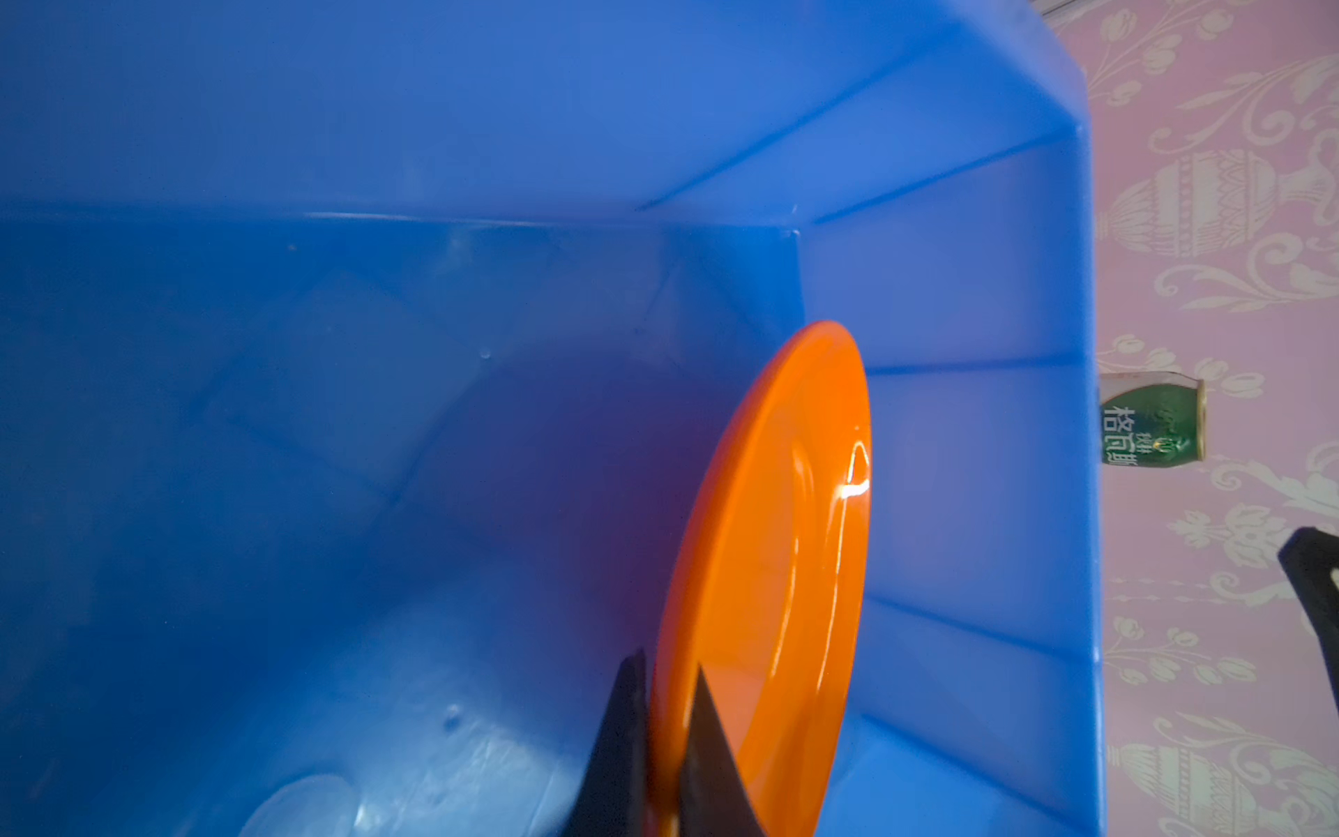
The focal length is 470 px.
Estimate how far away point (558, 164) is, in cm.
9.5
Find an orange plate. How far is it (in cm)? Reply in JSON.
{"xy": [797, 543], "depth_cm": 16.3}
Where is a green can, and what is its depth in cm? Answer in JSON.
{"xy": [1151, 427], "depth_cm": 32.4}
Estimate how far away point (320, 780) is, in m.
0.094
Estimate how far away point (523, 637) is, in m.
0.121
